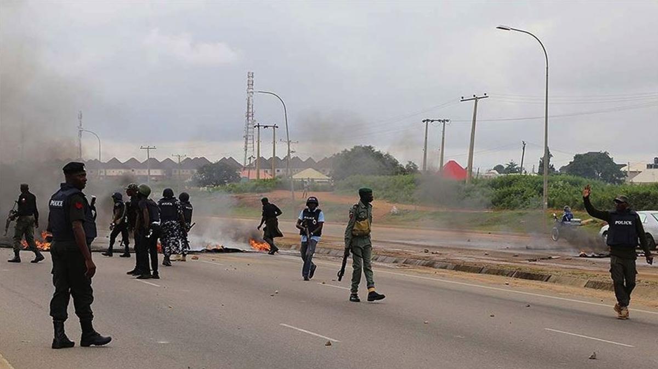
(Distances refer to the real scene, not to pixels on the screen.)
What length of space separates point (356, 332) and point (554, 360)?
262 centimetres

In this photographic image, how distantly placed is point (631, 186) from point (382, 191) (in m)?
14.9

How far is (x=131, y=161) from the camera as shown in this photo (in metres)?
48.0

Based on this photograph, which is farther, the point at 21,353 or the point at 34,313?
the point at 34,313

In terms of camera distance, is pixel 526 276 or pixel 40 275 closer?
pixel 40 275

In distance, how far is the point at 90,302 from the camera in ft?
29.2

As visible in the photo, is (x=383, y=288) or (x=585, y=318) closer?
(x=585, y=318)

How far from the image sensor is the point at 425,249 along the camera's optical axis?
1182 inches

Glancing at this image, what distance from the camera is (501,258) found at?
26.0 meters

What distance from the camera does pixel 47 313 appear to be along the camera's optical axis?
11969 mm

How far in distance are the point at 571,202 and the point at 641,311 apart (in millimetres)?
34872

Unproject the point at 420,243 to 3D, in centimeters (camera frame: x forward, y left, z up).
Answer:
(3434, -372, -239)

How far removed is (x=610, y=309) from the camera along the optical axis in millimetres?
14102

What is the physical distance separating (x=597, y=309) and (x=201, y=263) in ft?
35.3

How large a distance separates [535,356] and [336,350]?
2192mm

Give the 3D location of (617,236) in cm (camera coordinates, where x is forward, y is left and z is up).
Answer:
(1283, -437, -79)

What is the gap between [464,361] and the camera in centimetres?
893

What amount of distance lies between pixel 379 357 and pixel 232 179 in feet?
183

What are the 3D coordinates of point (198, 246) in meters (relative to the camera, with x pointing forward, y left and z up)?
(28.67, 4.43, -2.09)

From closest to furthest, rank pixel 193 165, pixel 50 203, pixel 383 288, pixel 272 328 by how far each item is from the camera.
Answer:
pixel 50 203 → pixel 272 328 → pixel 383 288 → pixel 193 165

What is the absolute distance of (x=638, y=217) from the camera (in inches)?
514

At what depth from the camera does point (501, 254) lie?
2802 centimetres

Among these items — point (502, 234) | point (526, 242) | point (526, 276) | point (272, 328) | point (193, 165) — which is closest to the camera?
point (272, 328)
